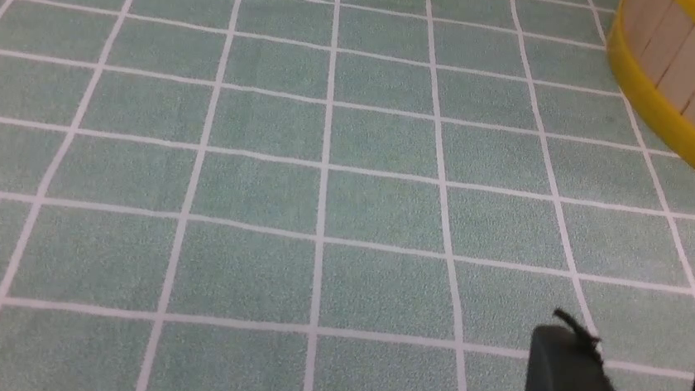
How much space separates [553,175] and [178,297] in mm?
166

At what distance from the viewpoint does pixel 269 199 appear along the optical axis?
0.912ft

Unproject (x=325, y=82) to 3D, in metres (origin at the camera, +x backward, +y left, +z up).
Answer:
(-0.333, 0.010, 0.050)

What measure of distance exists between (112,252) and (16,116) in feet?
0.252

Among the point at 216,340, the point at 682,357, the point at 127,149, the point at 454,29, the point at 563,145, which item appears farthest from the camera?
the point at 454,29

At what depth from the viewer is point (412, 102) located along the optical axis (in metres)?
0.333

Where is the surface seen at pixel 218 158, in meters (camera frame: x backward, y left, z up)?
(-0.288, 0.050, 0.014)

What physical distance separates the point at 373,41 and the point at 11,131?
0.549ft

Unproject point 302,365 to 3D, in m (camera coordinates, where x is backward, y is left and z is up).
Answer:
(-0.231, 0.014, -0.053)

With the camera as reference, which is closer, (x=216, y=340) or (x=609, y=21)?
(x=216, y=340)

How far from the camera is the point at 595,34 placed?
0.402m

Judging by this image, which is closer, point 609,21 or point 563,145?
point 563,145

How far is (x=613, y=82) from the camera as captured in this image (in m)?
0.372

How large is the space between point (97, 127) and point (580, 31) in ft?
0.839

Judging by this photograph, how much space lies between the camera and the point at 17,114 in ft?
0.939

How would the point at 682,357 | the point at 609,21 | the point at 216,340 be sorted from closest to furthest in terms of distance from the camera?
1. the point at 216,340
2. the point at 682,357
3. the point at 609,21

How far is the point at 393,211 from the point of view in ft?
0.932

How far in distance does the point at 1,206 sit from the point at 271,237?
92 millimetres

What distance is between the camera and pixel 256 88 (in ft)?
1.056

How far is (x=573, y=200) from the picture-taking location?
0.307m

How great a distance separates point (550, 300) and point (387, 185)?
0.246ft

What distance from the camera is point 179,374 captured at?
223mm

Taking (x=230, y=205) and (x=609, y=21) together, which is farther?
(x=609, y=21)
